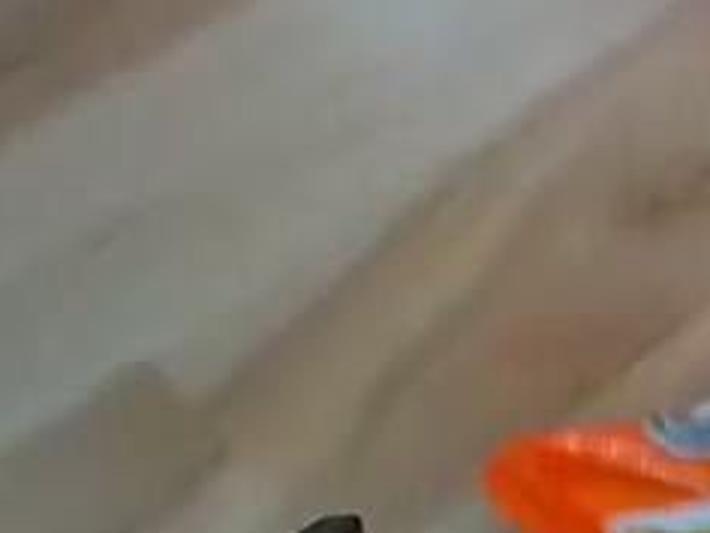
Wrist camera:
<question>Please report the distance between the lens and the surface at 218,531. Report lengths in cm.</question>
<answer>13.1 centimetres from the camera.</answer>
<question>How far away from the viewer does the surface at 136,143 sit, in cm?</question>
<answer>It's 11.6 centimetres away.</answer>
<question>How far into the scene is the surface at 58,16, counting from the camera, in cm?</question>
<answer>Approximately 11.1 centimetres.</answer>
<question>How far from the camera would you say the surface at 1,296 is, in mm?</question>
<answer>Roughly 118 millimetres from the viewpoint.</answer>
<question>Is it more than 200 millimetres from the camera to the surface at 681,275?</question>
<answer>No</answer>
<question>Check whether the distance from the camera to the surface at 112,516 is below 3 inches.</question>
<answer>No</answer>
